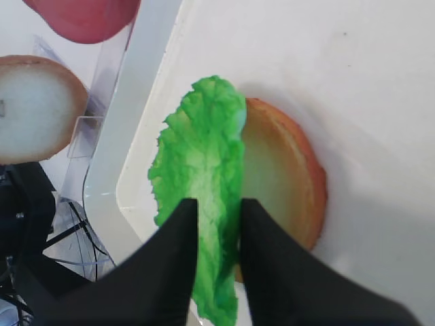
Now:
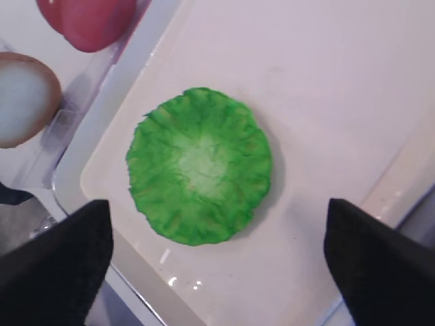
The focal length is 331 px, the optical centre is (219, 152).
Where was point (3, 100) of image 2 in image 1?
[17, 111]
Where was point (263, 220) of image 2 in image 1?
hidden
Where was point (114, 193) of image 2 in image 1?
[147, 211]
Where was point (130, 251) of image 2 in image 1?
hidden
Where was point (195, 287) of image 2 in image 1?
out of view
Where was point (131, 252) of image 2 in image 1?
hidden
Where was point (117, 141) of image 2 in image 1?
[145, 149]
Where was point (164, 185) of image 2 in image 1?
hidden
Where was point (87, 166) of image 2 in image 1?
[120, 176]
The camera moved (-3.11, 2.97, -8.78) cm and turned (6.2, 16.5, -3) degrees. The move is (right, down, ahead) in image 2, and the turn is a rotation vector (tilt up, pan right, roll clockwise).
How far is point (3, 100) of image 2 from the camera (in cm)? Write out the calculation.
Match in image 1: (17, 111)
Lens distortion: small
With the camera's turn undone = (17, 111) rotated by (-6.2, -16.5, 3) degrees = (-141, 125)
Disparity in x = -141 − 3 = -144 px
Pixels from centre = -141 − 219 = -360 px
Depth = (focal length × move right − pixels from centre × move ahead) / disparity = (331 × (-3.11) − (-360) × (-8.78)) / (-144) = (-1029.41 − 3160.8) / (-144) = -4190.21 / (-144) = 29.1 cm
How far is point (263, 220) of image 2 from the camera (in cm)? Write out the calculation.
Match in image 1: hidden, so can't triangulate
Depth ≈ 25.6 cm
